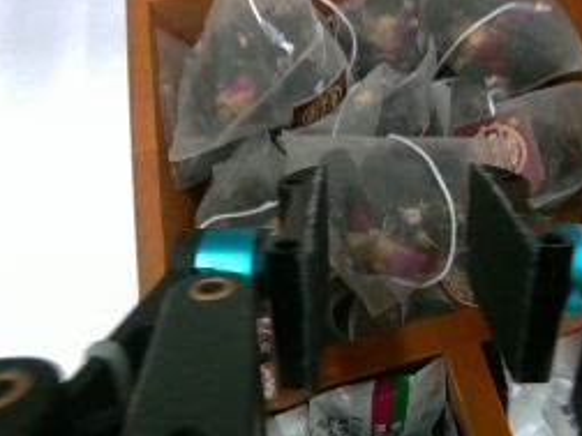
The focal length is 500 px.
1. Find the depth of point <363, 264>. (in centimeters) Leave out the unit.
10.9
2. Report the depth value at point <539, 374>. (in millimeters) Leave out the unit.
74
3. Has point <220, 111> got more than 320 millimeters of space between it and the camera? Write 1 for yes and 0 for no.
0
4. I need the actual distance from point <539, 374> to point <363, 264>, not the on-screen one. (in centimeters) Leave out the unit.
4.4
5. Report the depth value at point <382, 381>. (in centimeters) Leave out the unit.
9.7
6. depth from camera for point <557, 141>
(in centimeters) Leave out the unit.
12.2
